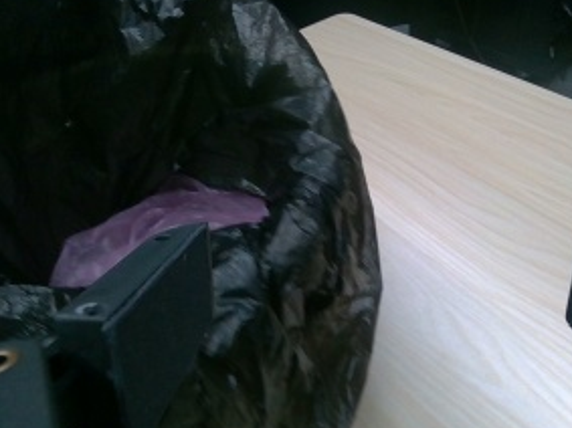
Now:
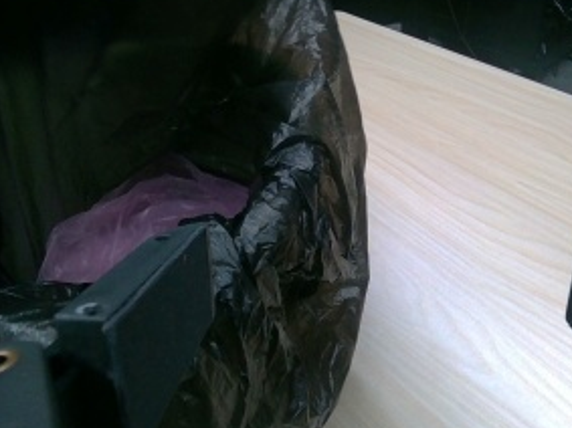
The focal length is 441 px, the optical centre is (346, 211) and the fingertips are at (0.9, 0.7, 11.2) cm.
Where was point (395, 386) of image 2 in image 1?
[405, 397]
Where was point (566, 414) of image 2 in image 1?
out of view
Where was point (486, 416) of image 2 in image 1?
out of view
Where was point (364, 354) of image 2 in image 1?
[377, 364]
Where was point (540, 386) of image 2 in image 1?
[550, 399]
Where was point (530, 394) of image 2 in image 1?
[539, 407]
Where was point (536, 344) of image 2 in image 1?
[546, 356]
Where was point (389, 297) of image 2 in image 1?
[399, 306]
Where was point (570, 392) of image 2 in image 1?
out of view
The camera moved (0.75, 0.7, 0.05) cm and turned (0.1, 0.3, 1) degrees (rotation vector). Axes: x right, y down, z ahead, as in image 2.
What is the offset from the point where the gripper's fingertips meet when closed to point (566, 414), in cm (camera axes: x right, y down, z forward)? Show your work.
Match in image 1: out of view, so can't triangulate
Estimated depth ≈ 29.0 cm
Right of the camera ≈ 14.6 cm
Down from the camera ≈ 13.5 cm
Offset = (right, down, depth) - fingertips = (14.6, 13.5, 29.0) - (0.9, 0.7, 11.2) = (13.7, 12.8, 17.8) cm
Between the fingers? no
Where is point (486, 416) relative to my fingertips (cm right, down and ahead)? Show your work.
Match in image 1: out of view, so can't triangulate
Estimated depth ≈ 29.3 cm
Right of the camera ≈ 9.3 cm
Down from the camera ≈ 13.8 cm
Offset = (right, down, depth) - fingertips = (9.3, 13.8, 29.3) - (0.9, 0.7, 11.2) = (8.4, 13.1, 18.1) cm
Between the fingers? no
